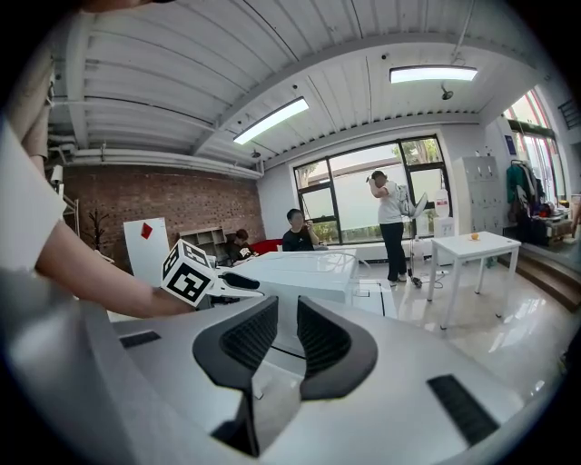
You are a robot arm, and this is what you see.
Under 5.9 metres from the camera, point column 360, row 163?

Yep

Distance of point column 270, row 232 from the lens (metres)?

3.98 metres

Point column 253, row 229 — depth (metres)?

3.69 metres

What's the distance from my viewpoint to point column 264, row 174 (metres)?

3.79 metres

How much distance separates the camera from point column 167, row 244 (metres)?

1.44 metres

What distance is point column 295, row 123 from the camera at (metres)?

2.14 metres

